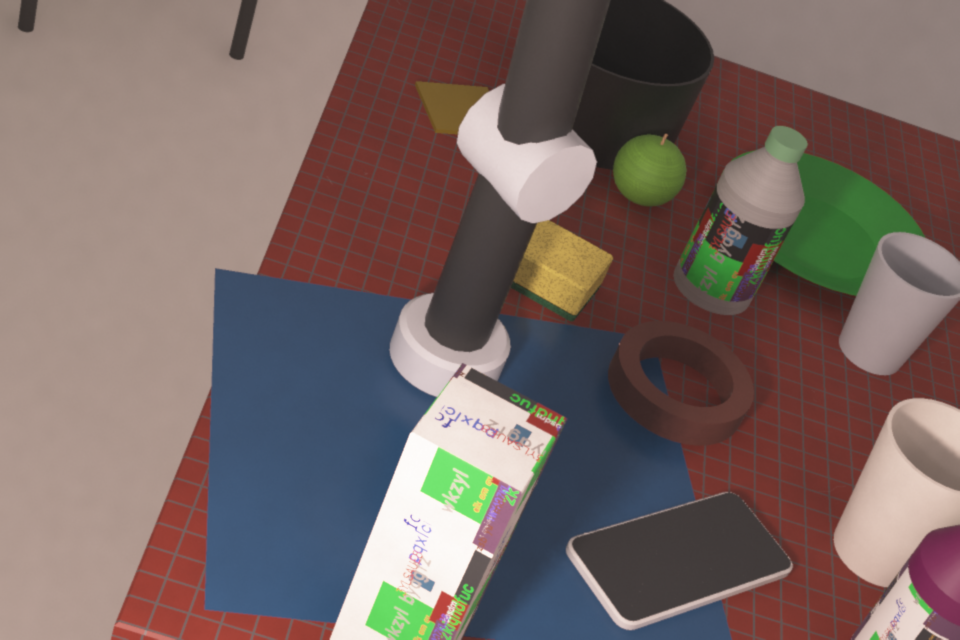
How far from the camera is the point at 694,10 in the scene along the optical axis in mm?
3533

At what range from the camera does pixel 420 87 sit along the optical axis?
4.723ft

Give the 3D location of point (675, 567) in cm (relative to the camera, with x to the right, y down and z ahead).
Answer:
(13.1, 16.6, 108.9)

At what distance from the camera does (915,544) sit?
110.9 centimetres

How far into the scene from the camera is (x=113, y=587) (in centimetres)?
205.1

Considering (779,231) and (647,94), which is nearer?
(779,231)

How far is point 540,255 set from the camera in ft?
4.12

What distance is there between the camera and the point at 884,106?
3402 millimetres

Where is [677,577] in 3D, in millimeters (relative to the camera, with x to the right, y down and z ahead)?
(132, 172, 1082)

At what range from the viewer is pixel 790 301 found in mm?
1374

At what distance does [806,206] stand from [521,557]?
56.5 centimetres

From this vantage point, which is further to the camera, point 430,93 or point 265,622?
point 430,93

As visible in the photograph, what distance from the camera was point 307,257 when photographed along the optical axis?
1.23 metres

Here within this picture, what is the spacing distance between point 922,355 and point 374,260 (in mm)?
480

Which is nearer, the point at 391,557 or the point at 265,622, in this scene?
the point at 391,557

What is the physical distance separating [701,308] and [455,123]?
0.27 meters

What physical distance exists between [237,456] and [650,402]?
312 millimetres
